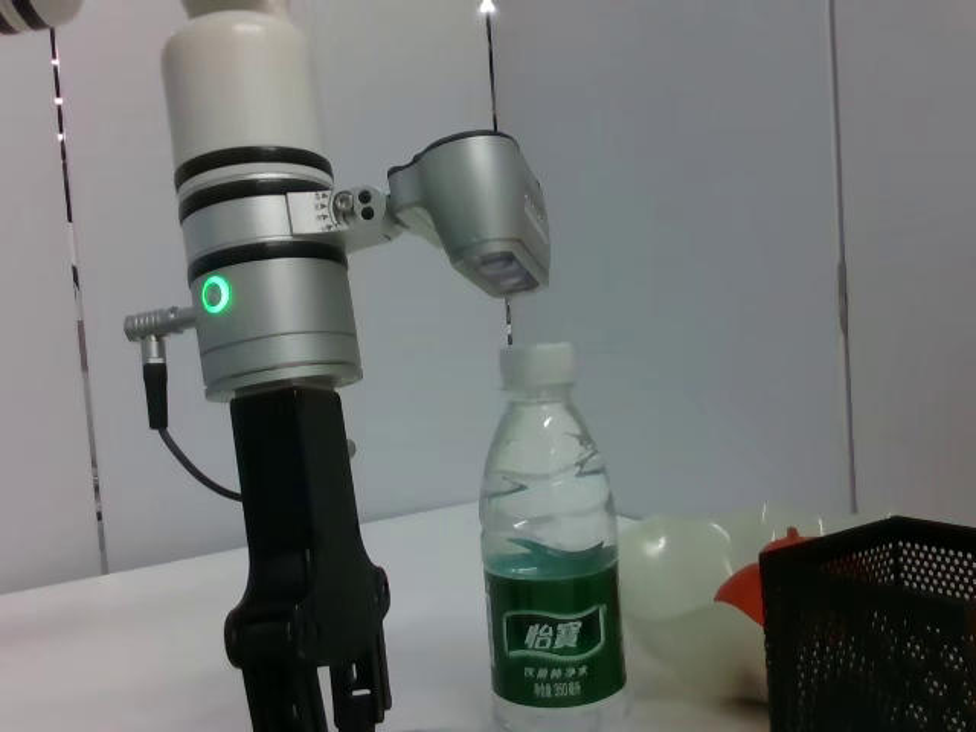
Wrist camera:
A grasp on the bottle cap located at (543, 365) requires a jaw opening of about 0.7 inches.
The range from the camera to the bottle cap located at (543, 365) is 15.3 inches.
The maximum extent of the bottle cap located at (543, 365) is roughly 1.2 inches.
